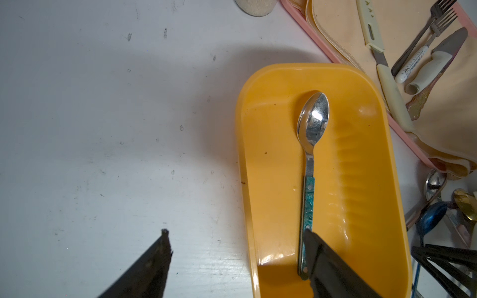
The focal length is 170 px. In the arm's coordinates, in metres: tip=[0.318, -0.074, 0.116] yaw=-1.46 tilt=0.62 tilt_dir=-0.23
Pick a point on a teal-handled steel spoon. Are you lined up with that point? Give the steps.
Teal-handled steel spoon: pixel (308, 196)
Going straight down, the gripper lands at: (216, 201)
Gap right in the image ≈ 0.113 m
Gap up in the image ≈ 0.003 m
Image right, in the arm's axes = (cos(yaw), sin(yaw)) = (cos(-1.46), sin(-1.46)) = (0.111, -0.994)
Image up, in the arm's axes = (-sin(yaw), cos(yaw)) = (0.994, 0.111)
Move = gap right × image right + gap up × image up = 0.113 × (0.111, -0.994) + 0.003 × (0.994, 0.111) = (0.016, -0.112) m
Goal = tip + move = (0.318, -0.074) + (0.016, -0.112) = (0.334, -0.186) m
Distance to move = √(0.016² + (-0.112)²) = 0.113 m
Lined up (within 0.02 m)? 0.113 ≥ 0.02, so no
